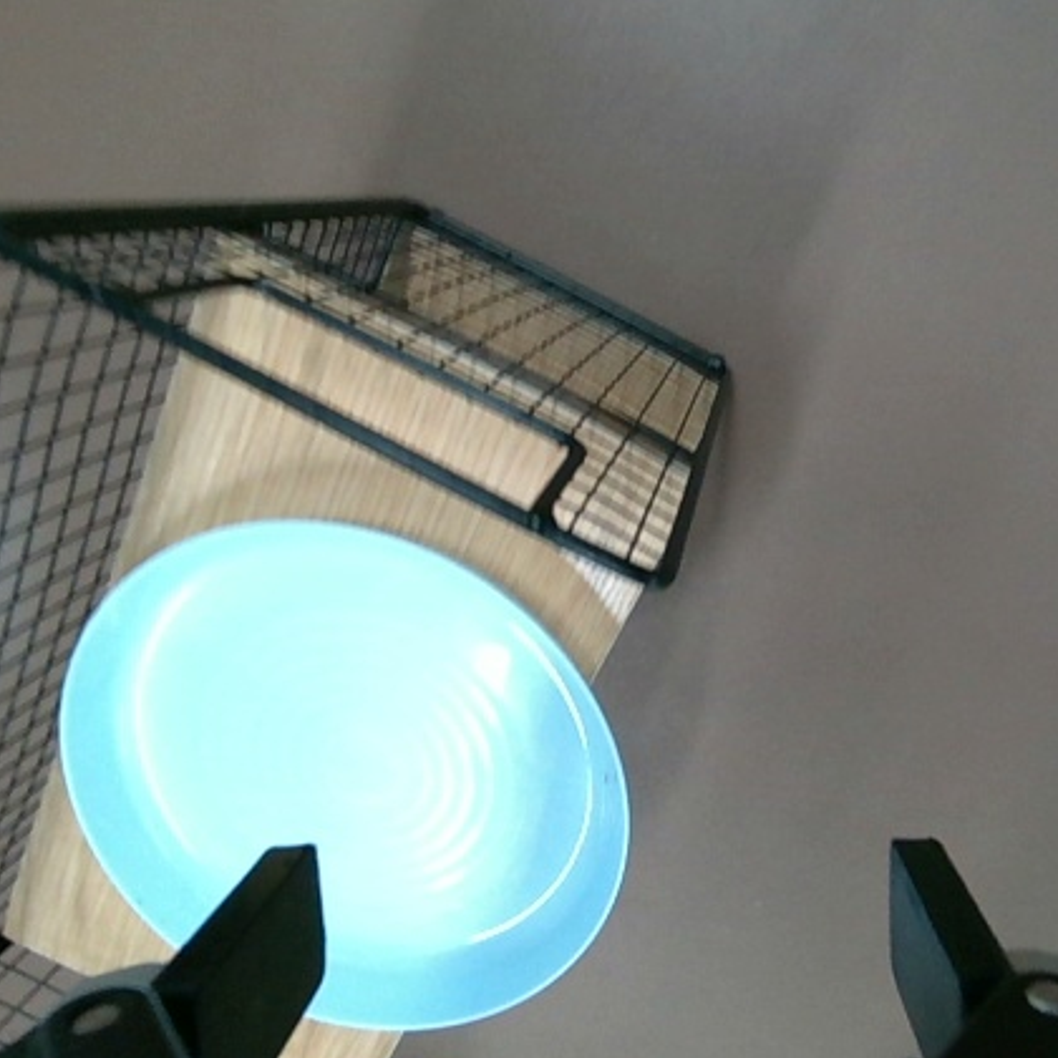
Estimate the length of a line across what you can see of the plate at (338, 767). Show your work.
Physical size ≈ 18.2 cm
Edges: (86, 631), (608, 911)
Size in the image = √((608 − 86)² + (911 − 631)²) = 592 px
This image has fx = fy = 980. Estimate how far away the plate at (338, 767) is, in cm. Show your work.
Distance from the camera = focal length × physical size / size in the image = 980 × 18.2 / 592 = 30.1 cm
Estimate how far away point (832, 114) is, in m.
0.389
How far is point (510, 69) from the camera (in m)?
0.397
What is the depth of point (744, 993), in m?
0.529
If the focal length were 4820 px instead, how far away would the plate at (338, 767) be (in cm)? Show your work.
Distance from the camera = focal length × physical size / size in the image = 4820 × 18.2 / 592 = 148.2 cm
